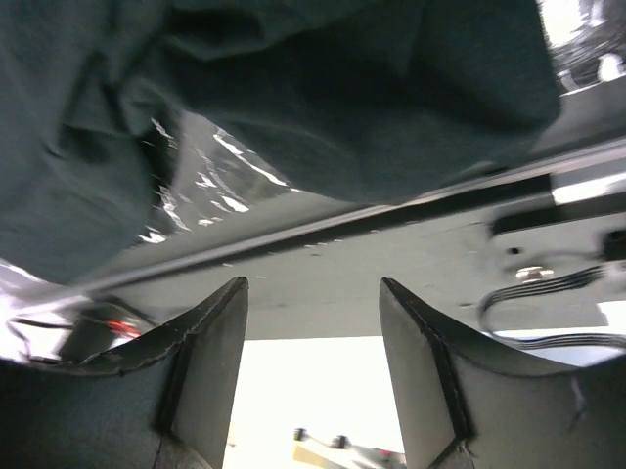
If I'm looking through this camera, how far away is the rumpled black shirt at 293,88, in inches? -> 4.9 in.
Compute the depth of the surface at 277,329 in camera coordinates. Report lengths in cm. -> 37.3 cm.
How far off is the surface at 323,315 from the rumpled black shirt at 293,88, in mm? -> 225 mm.
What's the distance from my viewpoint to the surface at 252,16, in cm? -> 11.2 cm.
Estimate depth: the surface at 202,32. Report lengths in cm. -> 12.0 cm.
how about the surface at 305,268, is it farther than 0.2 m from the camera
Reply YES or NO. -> YES.
